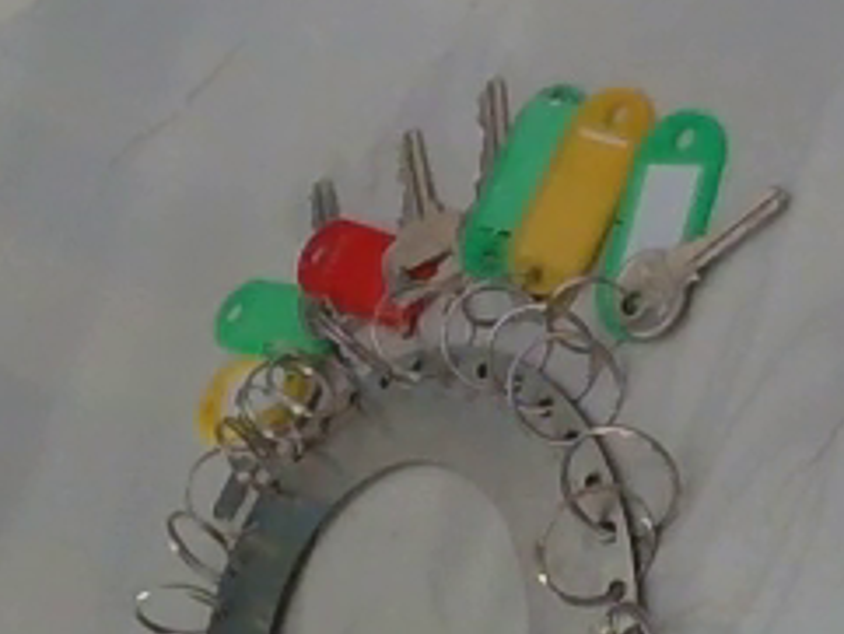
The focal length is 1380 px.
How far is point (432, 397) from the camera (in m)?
0.313
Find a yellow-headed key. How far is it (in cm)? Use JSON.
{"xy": [558, 239], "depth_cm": 29.2}
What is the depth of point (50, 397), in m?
0.460
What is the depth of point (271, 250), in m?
0.385
